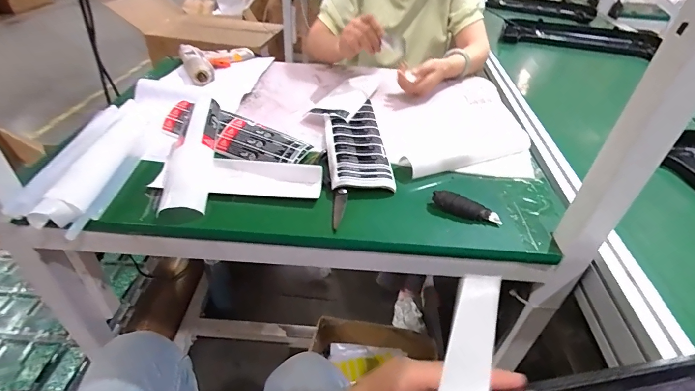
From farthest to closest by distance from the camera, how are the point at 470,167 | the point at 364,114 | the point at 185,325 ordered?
the point at 185,325 > the point at 364,114 > the point at 470,167

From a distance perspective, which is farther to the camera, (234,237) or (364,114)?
(364,114)

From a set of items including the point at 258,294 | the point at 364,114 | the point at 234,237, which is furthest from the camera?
the point at 258,294

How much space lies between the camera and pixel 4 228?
0.479 m

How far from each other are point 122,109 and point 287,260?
0.414 metres

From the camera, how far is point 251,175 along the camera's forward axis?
56.2cm

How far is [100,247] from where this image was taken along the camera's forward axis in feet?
1.658

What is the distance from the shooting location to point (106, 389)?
505mm

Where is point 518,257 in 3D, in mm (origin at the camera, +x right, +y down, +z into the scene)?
(222, 80, 489)

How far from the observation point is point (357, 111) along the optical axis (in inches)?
27.59

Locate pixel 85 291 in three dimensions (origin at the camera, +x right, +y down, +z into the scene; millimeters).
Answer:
(-442, 162, 636)

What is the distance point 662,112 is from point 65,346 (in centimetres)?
110.6

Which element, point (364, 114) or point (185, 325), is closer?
point (364, 114)

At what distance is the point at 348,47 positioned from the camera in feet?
2.543

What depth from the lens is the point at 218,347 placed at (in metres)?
1.126

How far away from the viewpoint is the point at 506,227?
51.6 cm

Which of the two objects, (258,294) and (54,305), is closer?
(54,305)

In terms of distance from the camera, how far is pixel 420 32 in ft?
3.308

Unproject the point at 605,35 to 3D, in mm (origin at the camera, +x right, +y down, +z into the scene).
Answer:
(882, -547, 1288)

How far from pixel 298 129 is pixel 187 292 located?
768mm

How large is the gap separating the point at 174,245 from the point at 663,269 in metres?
0.670

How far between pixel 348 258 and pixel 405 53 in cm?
71.3

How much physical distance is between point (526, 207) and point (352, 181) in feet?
0.852
